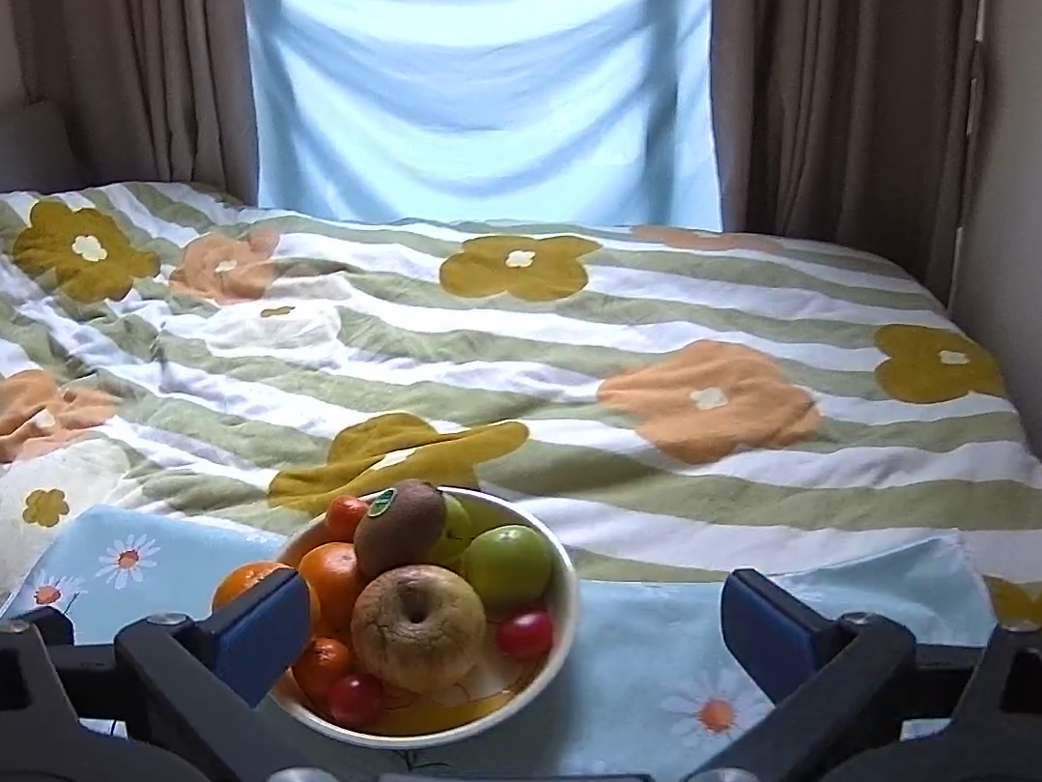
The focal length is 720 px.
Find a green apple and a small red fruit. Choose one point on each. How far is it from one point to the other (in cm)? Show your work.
Green apple: at (504, 565), depth: about 41.4 cm
Small red fruit: at (526, 635), depth: about 39.2 cm
Gap across the image: about 3.8 cm
Depth gap = 41.4 - 39.2 = 2.2 cm
Straight-line distance = sqrt(gap across the image^2 + depth gap^2) = sqrt(3.8^2 + 2.2^2) = 4.4 cm
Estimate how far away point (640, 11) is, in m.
1.365
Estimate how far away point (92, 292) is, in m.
1.155
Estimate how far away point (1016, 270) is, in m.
1.031
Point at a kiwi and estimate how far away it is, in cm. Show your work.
Position in the image: (403, 527)
Edge pixels: (353, 541), (446, 509)
Size in the image = sqrt((446 - 353)^2 + (541 - 509)^2) = 98 px
Real size: about 5.7 cm
Depth = focal length * real size / size in the image = 720 * 5.7 / 98 = 41.9 cm
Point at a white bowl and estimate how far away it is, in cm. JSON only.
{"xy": [504, 680], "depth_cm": 39.1}
